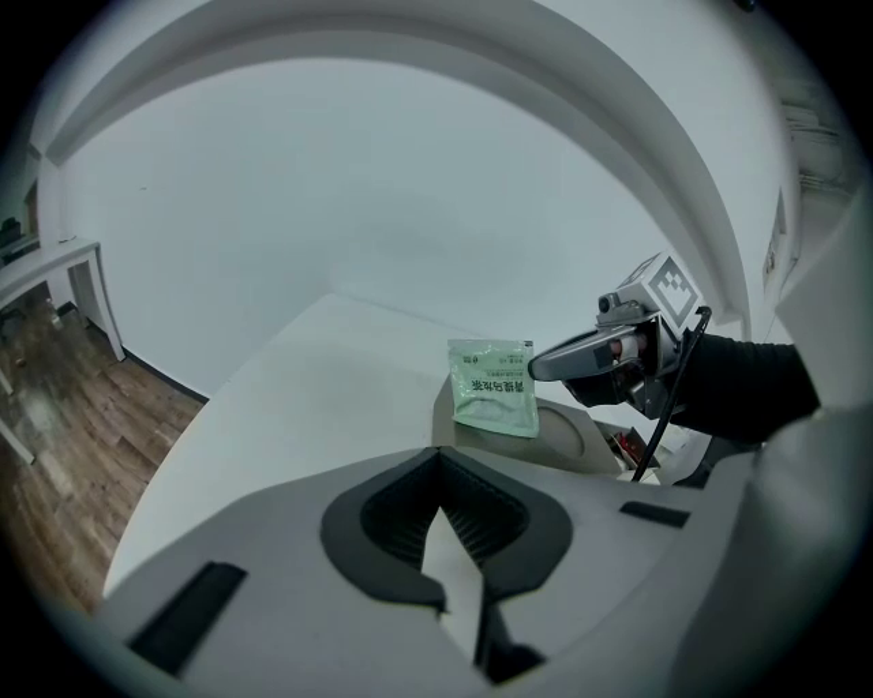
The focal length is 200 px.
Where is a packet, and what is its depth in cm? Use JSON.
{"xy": [495, 387], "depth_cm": 18.7}
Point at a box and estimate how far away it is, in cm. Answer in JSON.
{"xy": [579, 438], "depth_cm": 22.7}
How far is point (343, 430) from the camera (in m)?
0.208
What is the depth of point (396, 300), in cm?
49.9
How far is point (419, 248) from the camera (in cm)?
43.8
